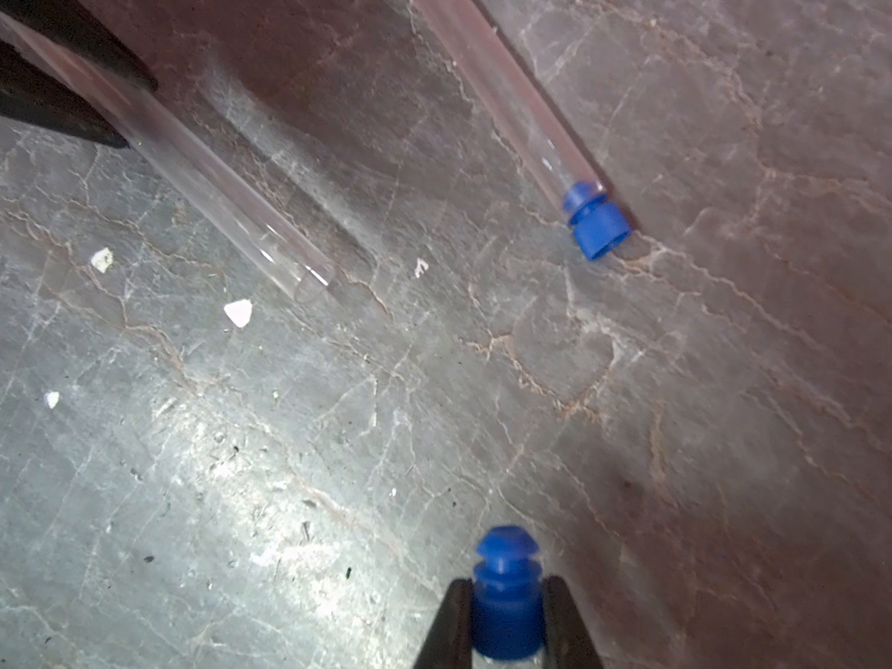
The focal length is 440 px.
How far into the scene is the blue stopper at column 505, row 575, counting from the camera? I need it in inches. Format: JSON
=> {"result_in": 3.5}
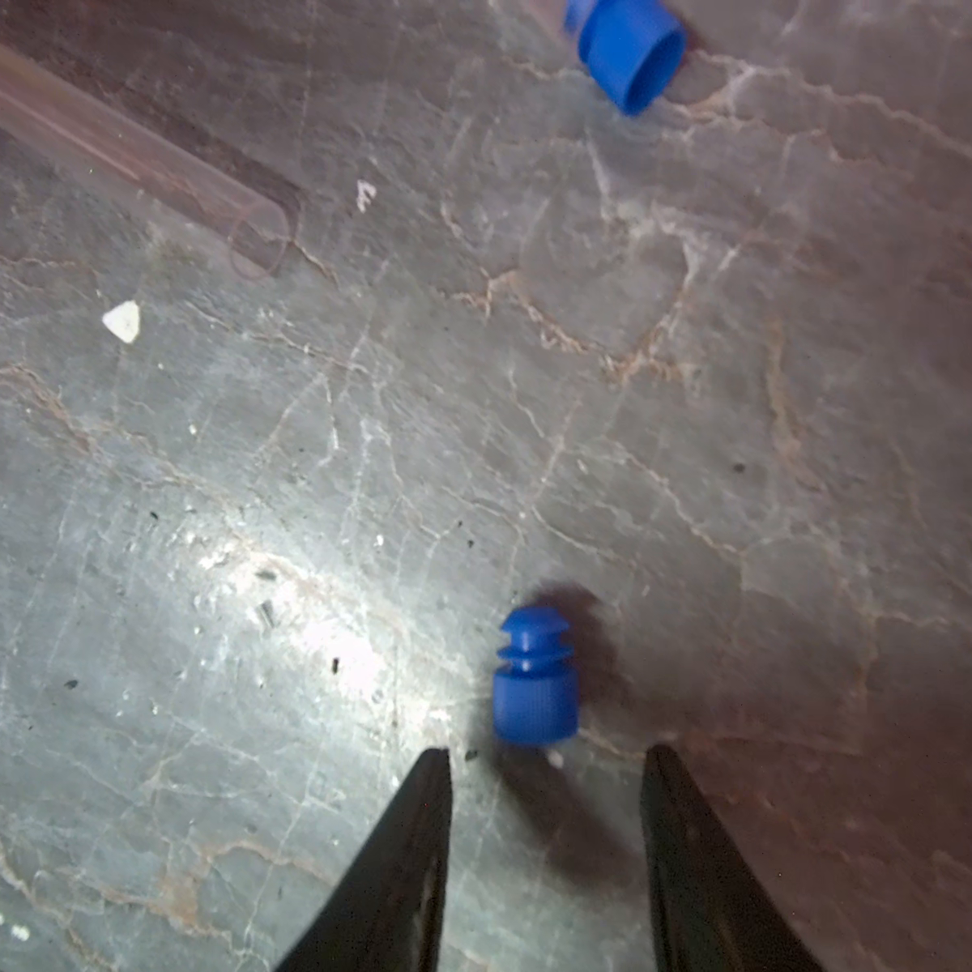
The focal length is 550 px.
How far into the scene is the blue stopper at column 535, row 693, counting from the camera? I need it in inches. Format: JSON
=> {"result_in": 3.8}
